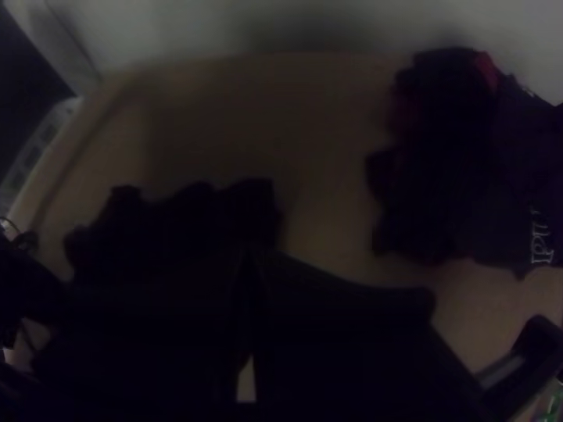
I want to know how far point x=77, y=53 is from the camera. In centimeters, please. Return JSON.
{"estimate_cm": 85.2}

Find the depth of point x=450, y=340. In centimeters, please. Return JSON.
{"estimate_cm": 20.8}

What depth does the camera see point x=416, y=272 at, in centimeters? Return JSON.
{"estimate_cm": 25.1}

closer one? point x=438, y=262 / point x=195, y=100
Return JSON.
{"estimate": "point x=438, y=262"}

